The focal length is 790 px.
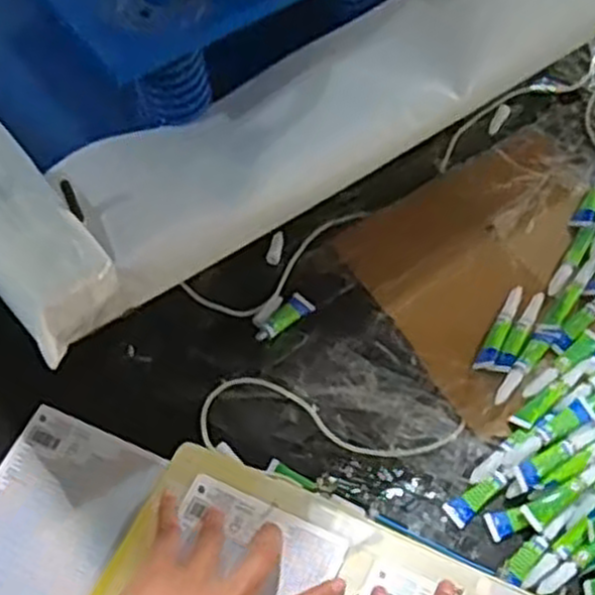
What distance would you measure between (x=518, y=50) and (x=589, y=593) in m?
0.383

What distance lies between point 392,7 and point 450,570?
14.76 inches

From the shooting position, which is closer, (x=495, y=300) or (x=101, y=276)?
(x=101, y=276)

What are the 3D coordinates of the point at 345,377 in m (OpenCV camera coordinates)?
(0.037, 0.064, 0.615)

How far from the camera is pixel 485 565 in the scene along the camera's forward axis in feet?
1.744

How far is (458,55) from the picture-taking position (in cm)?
55.7

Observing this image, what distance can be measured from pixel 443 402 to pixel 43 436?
0.303 m

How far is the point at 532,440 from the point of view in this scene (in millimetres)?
568

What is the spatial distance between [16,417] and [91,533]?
0.105 metres

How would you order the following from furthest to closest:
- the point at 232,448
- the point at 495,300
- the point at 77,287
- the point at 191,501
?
the point at 495,300, the point at 232,448, the point at 191,501, the point at 77,287

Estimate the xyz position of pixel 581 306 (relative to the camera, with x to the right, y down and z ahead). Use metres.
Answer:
(0.227, 0.008, 0.633)

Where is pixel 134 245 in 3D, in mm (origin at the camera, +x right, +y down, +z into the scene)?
(-97, -29, 487)

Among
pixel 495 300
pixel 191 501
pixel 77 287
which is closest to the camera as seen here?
pixel 77 287

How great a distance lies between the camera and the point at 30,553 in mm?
543

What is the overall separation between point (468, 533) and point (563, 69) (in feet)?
1.537

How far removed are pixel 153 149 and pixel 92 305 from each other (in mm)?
105

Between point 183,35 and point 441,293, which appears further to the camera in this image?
point 441,293

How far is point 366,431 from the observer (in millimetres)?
596

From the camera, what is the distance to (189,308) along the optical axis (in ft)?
2.067

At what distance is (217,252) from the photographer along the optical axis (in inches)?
20.49

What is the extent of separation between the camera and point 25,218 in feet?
1.616

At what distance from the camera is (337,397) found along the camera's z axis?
23.91 inches

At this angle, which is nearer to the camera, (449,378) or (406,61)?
(406,61)
